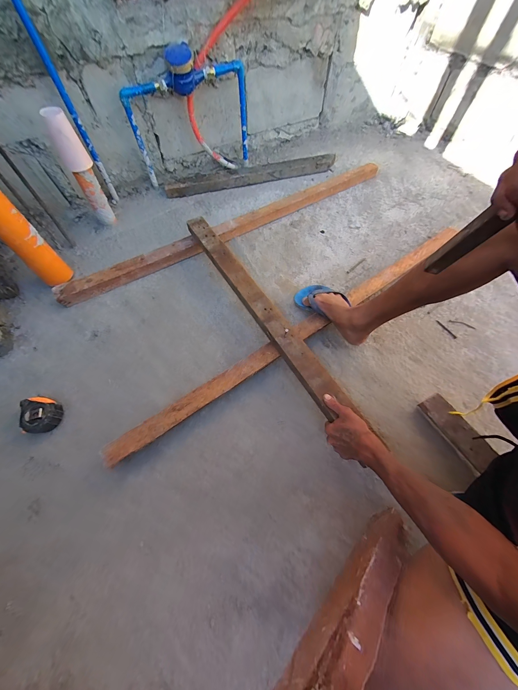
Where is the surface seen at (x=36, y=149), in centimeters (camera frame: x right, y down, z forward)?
(-74.5, -65.5, 82.7)

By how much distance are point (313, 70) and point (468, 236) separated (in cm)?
129.3

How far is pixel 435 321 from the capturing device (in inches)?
29.89

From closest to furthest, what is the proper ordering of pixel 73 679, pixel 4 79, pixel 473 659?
pixel 473 659, pixel 73 679, pixel 4 79

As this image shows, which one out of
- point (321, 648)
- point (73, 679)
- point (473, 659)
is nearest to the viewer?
point (321, 648)

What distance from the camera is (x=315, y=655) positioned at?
239 millimetres

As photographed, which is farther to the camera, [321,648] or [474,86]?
[474,86]

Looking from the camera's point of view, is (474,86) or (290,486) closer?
(290,486)

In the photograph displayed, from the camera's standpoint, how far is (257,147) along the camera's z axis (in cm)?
113.6

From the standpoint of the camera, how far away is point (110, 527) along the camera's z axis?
20.44 inches

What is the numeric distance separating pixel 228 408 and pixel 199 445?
0.109m

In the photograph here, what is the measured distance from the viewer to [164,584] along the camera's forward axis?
0.481m

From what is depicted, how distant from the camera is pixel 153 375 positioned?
26.96 inches

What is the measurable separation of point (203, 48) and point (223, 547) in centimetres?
144.5

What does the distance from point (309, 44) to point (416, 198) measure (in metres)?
0.718

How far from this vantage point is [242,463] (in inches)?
22.87

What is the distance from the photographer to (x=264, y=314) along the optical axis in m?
0.666

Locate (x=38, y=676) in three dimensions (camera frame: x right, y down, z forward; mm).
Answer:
(-385, 579, 431)

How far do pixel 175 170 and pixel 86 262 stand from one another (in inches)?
21.93

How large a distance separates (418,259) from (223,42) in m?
0.995

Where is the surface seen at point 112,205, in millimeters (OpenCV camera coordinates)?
(-595, -569, 1008)

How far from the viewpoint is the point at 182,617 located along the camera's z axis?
463 millimetres

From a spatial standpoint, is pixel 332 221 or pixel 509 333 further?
pixel 332 221
